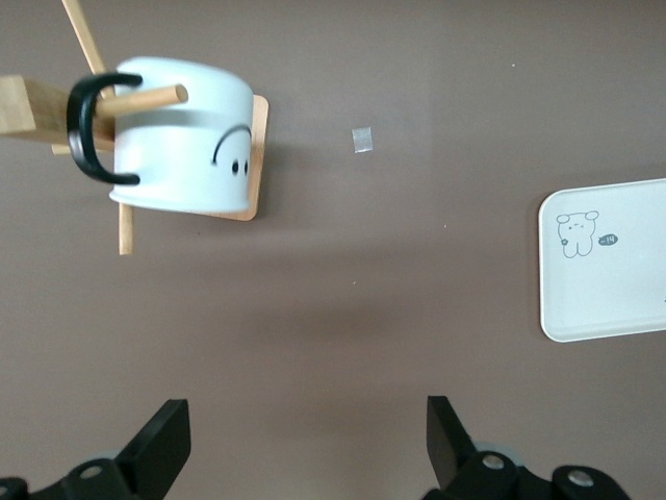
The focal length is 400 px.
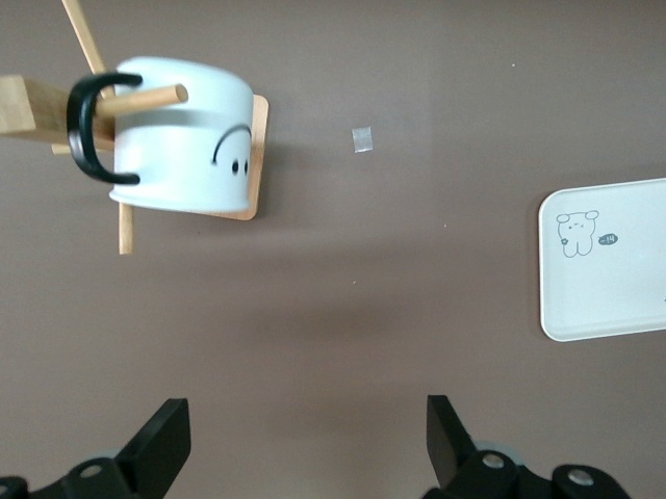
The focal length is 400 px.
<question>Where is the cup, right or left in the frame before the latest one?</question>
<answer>left</answer>
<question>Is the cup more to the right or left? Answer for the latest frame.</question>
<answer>left</answer>
